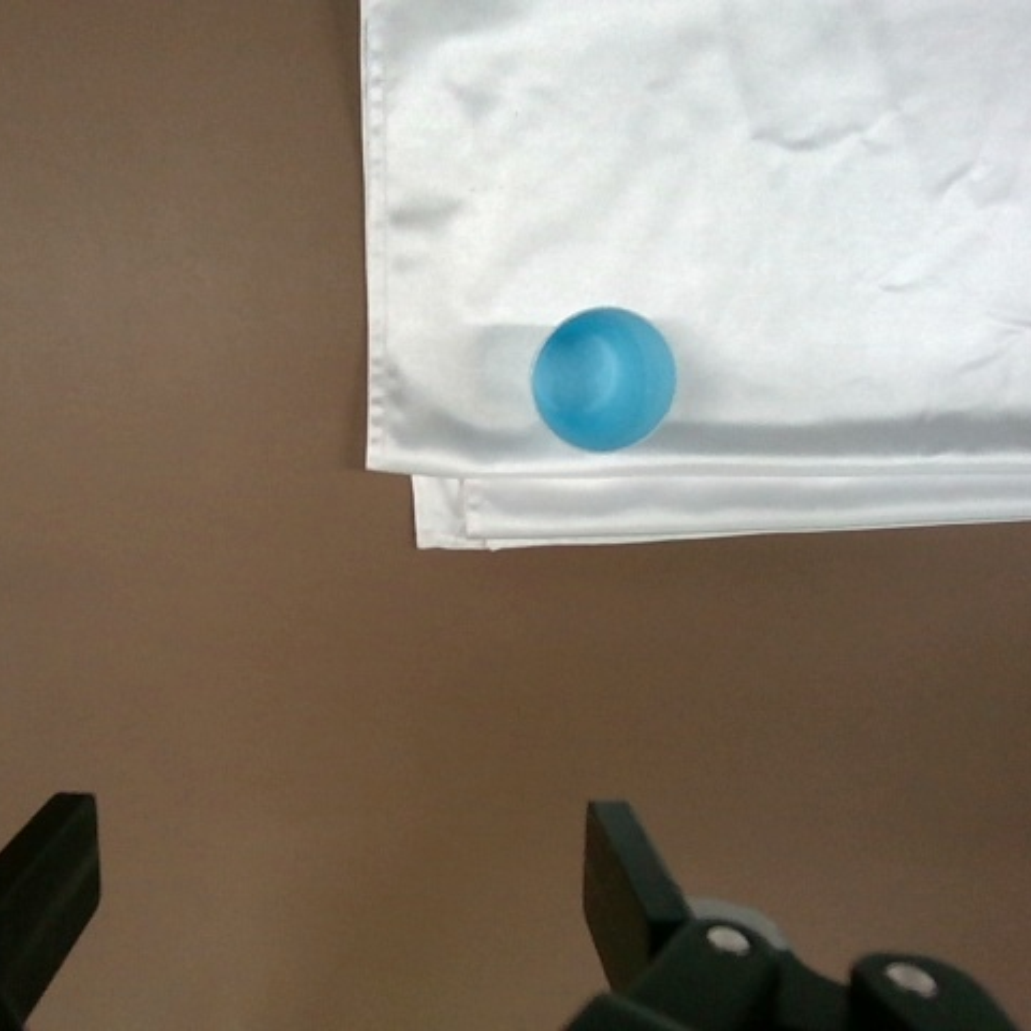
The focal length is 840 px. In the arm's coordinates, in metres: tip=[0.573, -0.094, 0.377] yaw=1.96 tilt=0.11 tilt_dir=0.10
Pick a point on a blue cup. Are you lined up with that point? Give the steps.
Blue cup: pixel (604, 379)
Going straight down, the gripper lands at: (397, 507)
Error right in the image: about 0.116 m
Error up in the image: about 0.081 m
Image right, in the arm's axes = (cos(yaw), sin(yaw)) = (cos(1.96), sin(1.96)) = (-0.379, 0.925)
Image up, in the arm's axes = (-sin(yaw), cos(yaw)) = (-0.925, -0.379)
Move = error right * image right + error up * image up = 0.116 * (-0.379, 0.925) + 0.081 * (-0.925, -0.379) = (-0.119, 0.077) m
Goal = tip + move = (0.573, -0.094) + (-0.119, 0.077) = (0.454, -0.017) m
Distance to move = sqrt((-0.119)^2 + 0.077^2) = 0.142 m
Lined up (within 0.02 m)? 0.142 >= 0.02, so no
